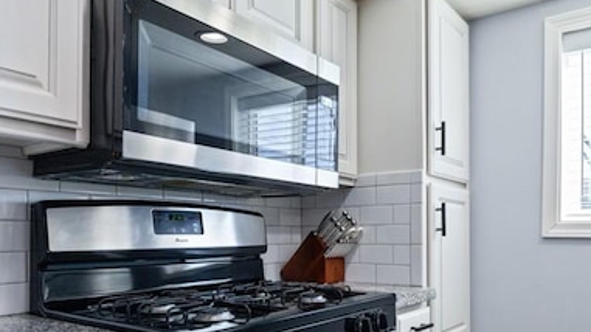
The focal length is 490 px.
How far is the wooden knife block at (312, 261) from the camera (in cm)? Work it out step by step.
Edges: (281, 268), (345, 268)
Actual size ≈ 26.6 cm
Apparent size = 345 - 281 = 64 px
Distance = focal length × actual size / apparent size = 490 × 26.6 / 64 = 203.7 cm
